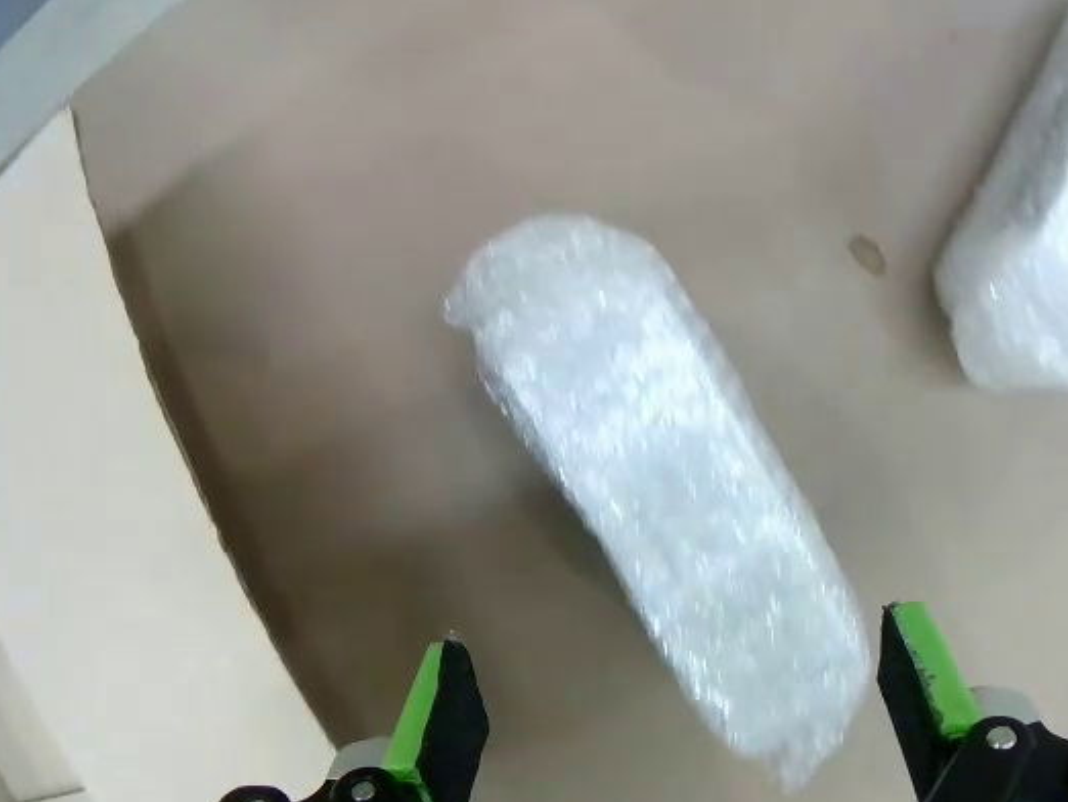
From the lens, the bubble-wrapped clock is about 19.4 cm away.
To grasp the bubble-wrapped clock, the gripper must open about 5.3 cm.
